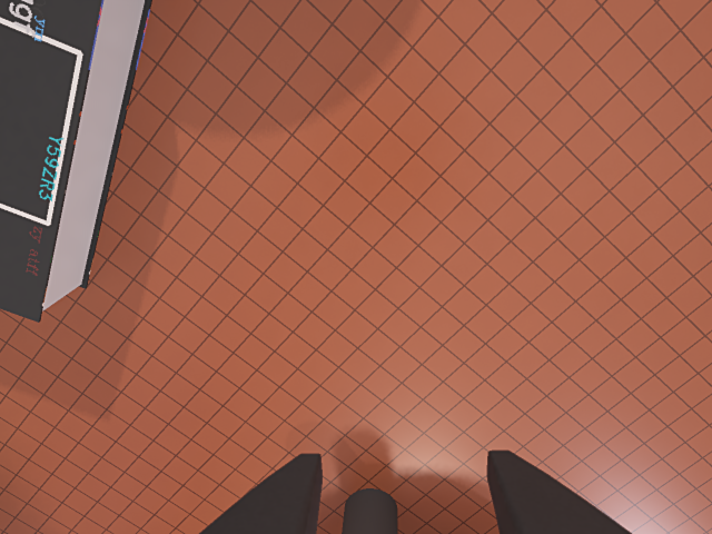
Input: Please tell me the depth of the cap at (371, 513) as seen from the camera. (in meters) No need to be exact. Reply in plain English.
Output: The cap at (371, 513) has a depth from the camera of 0.24 m.
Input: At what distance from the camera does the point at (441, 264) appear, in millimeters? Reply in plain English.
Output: The z-distance from the camera to the point at (441, 264) is 208 mm.
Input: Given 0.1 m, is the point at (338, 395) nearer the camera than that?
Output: no
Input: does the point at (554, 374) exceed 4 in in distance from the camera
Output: yes
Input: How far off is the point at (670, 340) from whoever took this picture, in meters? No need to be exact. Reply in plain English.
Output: The point at (670, 340) has a depth from the camera of 0.21 m.
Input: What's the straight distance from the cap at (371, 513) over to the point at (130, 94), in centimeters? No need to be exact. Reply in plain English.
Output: Straight-line distance, the cap at (371, 513) to the point at (130, 94): 20 cm.
